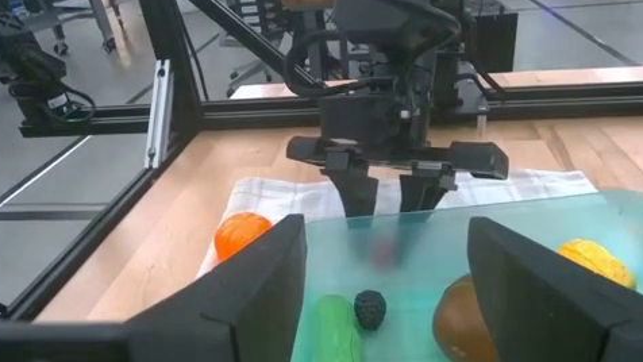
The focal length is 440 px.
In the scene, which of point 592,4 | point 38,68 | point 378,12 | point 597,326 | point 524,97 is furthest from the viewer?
point 592,4

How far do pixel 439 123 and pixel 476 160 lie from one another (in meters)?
0.282

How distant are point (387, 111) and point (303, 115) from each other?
1.040 ft

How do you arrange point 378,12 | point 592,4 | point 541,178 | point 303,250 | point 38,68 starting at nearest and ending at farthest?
point 303,250 < point 378,12 < point 541,178 < point 38,68 < point 592,4

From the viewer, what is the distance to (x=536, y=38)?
3.502 m

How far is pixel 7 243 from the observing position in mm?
1973

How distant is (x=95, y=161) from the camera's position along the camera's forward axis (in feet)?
8.601

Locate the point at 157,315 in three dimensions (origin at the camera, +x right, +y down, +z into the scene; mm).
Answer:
(-23, 19, 63)

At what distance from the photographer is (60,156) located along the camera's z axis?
2.713 m

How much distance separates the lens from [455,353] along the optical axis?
0.839 ft

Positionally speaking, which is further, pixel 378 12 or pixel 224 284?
pixel 378 12

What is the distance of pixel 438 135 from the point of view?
553mm

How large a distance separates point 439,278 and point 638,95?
0.445m

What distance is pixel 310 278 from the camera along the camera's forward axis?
325 millimetres

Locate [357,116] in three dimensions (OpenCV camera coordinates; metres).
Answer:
(0.027, -0.047, 0.318)

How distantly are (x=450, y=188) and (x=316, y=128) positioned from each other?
1.004 ft

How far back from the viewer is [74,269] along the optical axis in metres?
0.424

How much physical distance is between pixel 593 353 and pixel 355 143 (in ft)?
1.005

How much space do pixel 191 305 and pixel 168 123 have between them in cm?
57.5

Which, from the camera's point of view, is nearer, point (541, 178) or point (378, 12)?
point (378, 12)

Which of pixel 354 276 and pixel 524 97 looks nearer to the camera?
pixel 354 276

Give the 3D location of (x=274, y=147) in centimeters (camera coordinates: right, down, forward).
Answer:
(-6.0, -4.4, 58.5)

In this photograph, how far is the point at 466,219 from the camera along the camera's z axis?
1.031 ft
